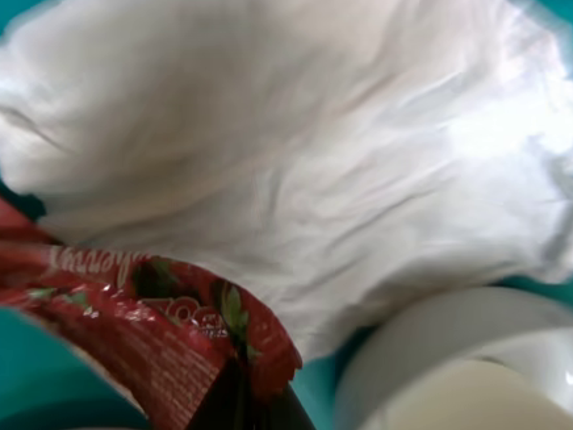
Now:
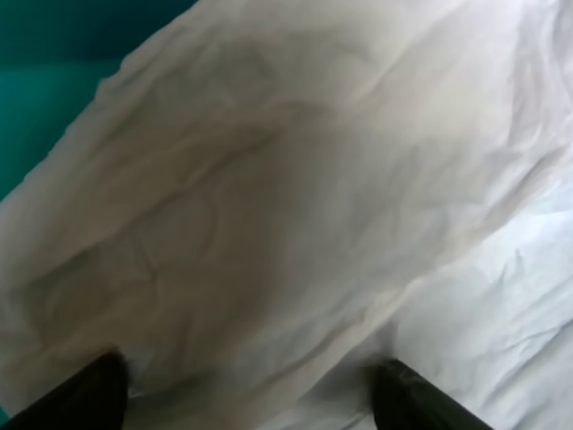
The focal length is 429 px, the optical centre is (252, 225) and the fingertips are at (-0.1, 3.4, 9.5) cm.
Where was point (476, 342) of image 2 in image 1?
[333, 206]
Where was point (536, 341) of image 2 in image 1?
[370, 213]
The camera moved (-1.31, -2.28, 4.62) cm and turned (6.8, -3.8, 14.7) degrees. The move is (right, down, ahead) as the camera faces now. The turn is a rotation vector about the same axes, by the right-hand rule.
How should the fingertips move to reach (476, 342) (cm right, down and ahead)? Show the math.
Same point in image 1: (333, 206)
Lens distortion: small
Without the rotation = (333, 206) rotated by (-6.8, 3.8, -14.7) degrees = (361, 233)
Disparity in x = 361 - 476 = -115 px
Pixels from centre = 361 - 252 = 109 px
Depth = (focal length * move right - pixels from centre * move ahead) / disparity = (429 * (-1.31) - 109 * 4.62) / (-115) = (-561.99 - 503.58) / (-115) = -1065.57 / (-115) = 9.3 cm
Right of the camera = (x - centre x) * depth / focal length = (476 - 252) * 9.3 / 429 = 4.9 cm
Down from the camera = (y - centre y) * depth / focal length = (342 - 225) * 9.3 / 429 = 2.5 cm
From the fingertips = (right, down, depth) - fingertips = (4.9, 2.5, 9.3) - (-0.1, 3.4, 9.5) = (5.0, -0.9, -0.2) cm
If I closed now, would that point be between the fingertips? maybe
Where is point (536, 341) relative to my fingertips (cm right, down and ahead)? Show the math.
Same point in image 1: (370, 213)
Lens distortion: small
Without the rotation = (370, 213) rotated by (-6.8, 3.8, -14.7) degrees = (400, 230)
Disparity in x = 400 - 536 = -136 px
Pixels from centre = 400 - 252 = 148 px
Depth = (focal length * move right - pixels from centre * move ahead) / disparity = (429 * (-1.31) - 148 * 4.62) / (-136) = (-561.99 - 683.76) / (-136) = -1245.75 / (-136) = 9.2 cm
Right of the camera = (x - centre x) * depth / focal length = (536 - 252) * 9.2 / 429 = 6.1 cm
Down from the camera = (y - centre y) * depth / focal length = (341 - 225) * 9.2 / 429 = 2.5 cm
From the fingertips = (right, down, depth) - fingertips = (6.1, 2.5, 9.2) - (-0.1, 3.4, 9.5) = (6.2, -0.9, -0.3) cm
If I closed now, would that point be between the fingertips? no
